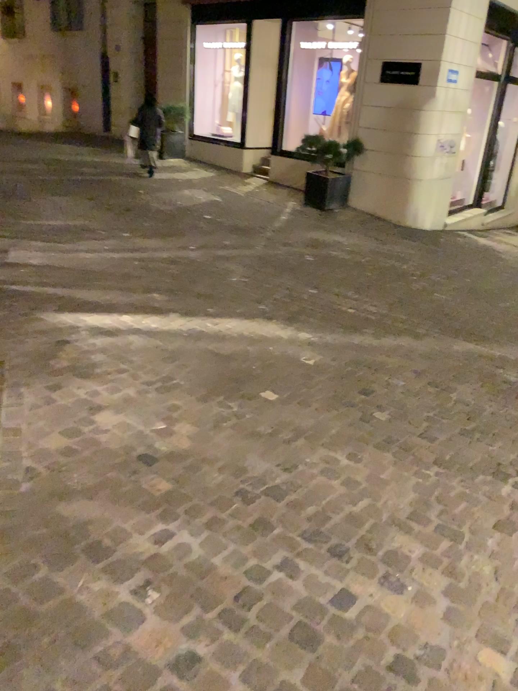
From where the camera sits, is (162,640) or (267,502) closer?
(162,640)

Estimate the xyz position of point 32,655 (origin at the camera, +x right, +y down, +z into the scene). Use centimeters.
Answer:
(-58, 81, 147)

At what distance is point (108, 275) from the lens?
4.83 meters

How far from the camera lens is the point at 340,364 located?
12.4 feet

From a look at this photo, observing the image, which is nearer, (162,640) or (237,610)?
(162,640)

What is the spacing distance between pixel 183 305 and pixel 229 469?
2.22m

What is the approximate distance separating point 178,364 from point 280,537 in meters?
1.56

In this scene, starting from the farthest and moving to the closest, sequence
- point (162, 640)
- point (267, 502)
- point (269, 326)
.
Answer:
point (269, 326)
point (267, 502)
point (162, 640)

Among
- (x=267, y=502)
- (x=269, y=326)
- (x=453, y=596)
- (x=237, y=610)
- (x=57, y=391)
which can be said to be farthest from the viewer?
(x=269, y=326)

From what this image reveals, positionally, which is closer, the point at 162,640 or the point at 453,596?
the point at 162,640

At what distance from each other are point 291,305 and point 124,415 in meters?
2.38

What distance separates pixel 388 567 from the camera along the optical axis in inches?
77.5

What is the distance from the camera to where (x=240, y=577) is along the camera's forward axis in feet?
6.00

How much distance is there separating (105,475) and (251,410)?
92cm

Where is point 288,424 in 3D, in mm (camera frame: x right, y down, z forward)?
(155, 432, 2893)

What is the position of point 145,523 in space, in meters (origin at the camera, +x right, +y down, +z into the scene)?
(-0.39, 0.65, 2.01)

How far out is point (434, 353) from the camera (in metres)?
4.23

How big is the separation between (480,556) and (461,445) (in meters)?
0.90

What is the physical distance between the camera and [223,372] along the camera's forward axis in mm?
3373

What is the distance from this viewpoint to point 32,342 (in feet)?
11.2

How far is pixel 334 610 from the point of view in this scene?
175 centimetres

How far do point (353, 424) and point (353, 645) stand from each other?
145cm

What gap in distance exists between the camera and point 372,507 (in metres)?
2.29
